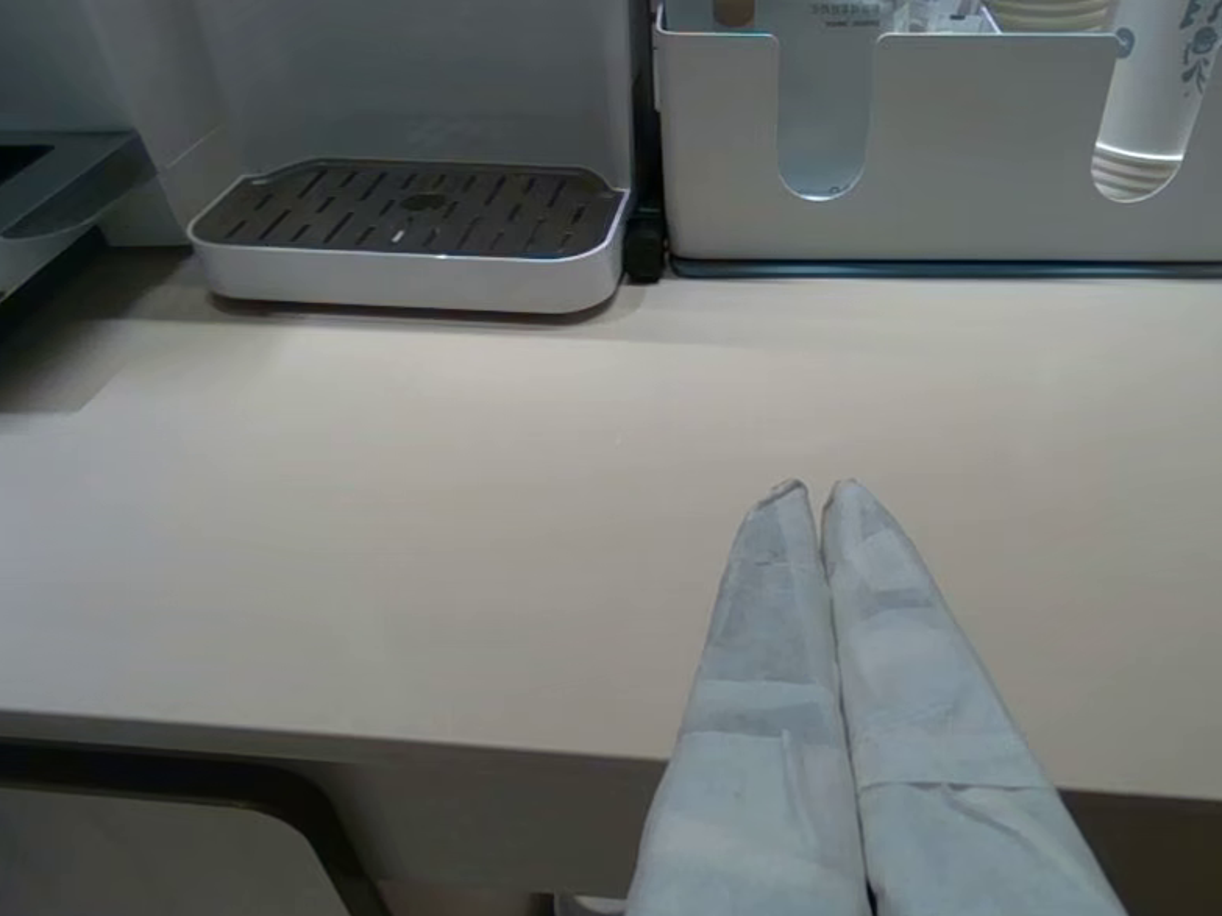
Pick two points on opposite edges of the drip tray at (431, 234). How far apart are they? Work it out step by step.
True span ≈ 19.2 cm
Endpoints: (192, 225), (620, 242)
Apparent span = sqrt((620 - 192)^2 + (242 - 225)^2) = 428 px
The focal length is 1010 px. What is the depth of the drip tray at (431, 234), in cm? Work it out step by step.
Depth = focal length * true span / apparent span = 1010 * 19.2 / 428 = 45.3 cm
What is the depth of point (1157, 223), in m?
0.468
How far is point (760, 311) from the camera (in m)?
0.457
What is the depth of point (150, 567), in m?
0.338
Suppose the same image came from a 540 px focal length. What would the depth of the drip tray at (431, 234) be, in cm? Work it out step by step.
Depth = focal length * true span / apparent span = 540 * 19.2 / 428 = 24.2 cm
